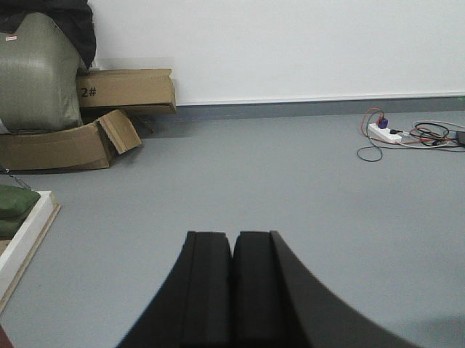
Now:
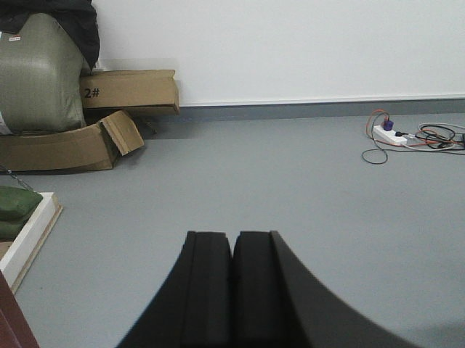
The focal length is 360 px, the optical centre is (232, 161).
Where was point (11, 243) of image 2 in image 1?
[9, 241]
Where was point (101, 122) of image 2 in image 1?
[98, 121]
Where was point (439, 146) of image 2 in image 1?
[433, 143]
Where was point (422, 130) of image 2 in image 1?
[416, 127]
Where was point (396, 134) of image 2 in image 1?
[390, 132]
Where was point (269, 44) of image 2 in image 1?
[265, 43]
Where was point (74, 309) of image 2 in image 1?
[72, 306]
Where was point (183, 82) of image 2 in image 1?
[179, 81]
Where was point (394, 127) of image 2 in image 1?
[389, 125]
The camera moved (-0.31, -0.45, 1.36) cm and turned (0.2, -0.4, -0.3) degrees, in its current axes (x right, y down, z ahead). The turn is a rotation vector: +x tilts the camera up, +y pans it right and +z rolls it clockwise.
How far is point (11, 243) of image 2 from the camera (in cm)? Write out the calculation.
In image 1: (9, 241)
Lens distortion: small
Corrected for the turn = (9, 241) rotated by (-0.2, 0.4, 0.3) degrees = (12, 241)
Disparity in y = 241 − 243 = -2 px, too small to triangulate
Depth ≈ 140.2 cm
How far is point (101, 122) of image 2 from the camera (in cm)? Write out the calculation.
In image 1: (98, 121)
Lens distortion: small
Corrected for the turn = (98, 121) rotated by (-0.2, 0.4, 0.3) degrees = (101, 122)
Disparity in x = 101 − 101 = 0 px, too small to triangulate
Depth ≈ 177.7 cm
